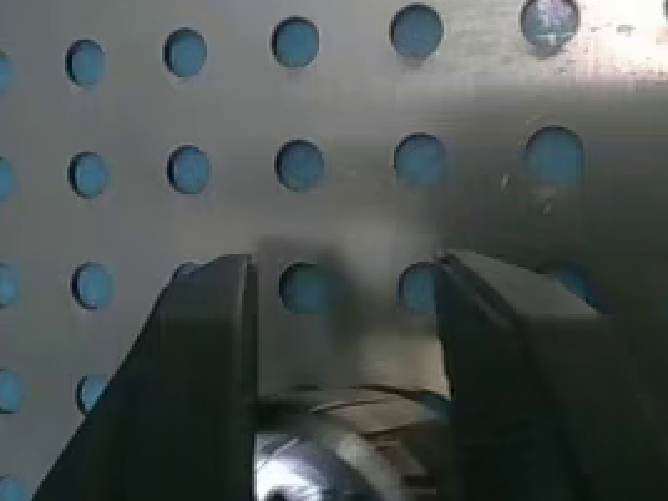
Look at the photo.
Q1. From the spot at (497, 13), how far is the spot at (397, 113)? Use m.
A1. 0.018 m

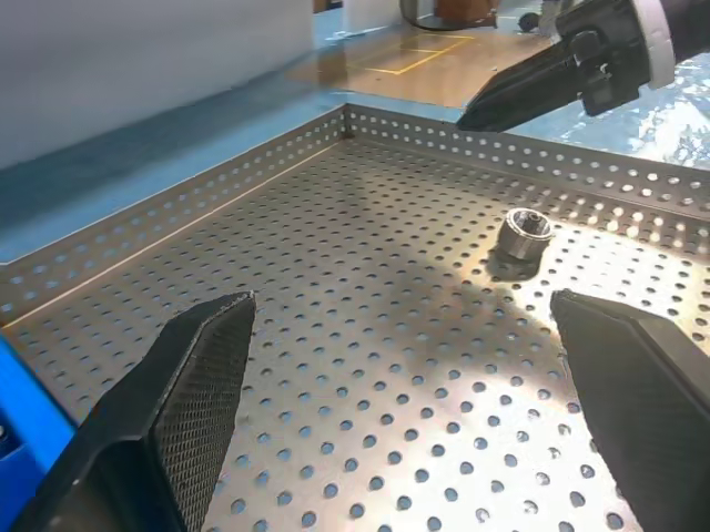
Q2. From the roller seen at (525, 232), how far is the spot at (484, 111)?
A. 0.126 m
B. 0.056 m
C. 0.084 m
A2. C. 0.084 m

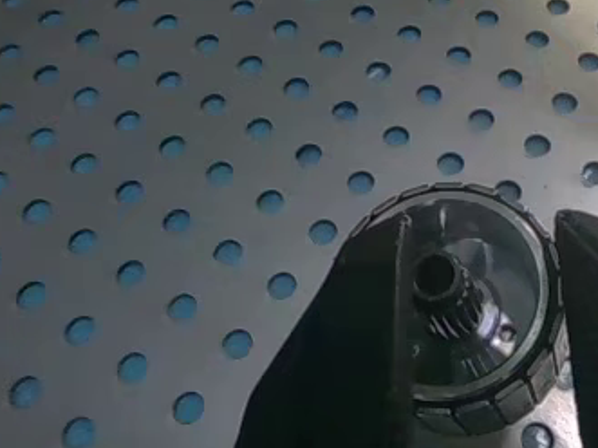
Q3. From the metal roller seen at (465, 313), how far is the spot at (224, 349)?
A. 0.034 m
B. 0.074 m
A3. B. 0.074 m

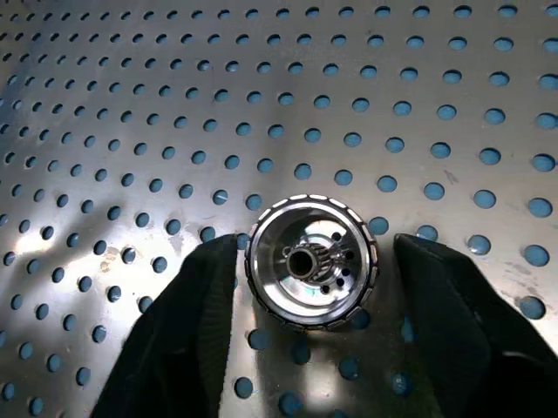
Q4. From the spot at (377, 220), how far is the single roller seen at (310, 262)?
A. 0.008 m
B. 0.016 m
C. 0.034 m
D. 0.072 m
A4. C. 0.034 m

